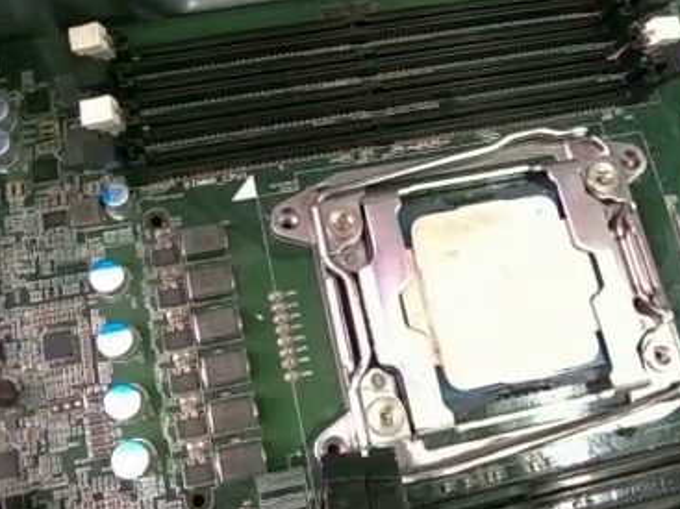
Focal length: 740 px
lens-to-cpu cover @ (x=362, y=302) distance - 0.178m
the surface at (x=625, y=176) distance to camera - 0.195m
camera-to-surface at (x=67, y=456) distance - 0.167m
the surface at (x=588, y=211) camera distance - 0.188m
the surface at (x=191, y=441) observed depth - 0.170m
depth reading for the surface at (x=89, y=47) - 0.170m
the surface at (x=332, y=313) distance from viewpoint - 0.177m
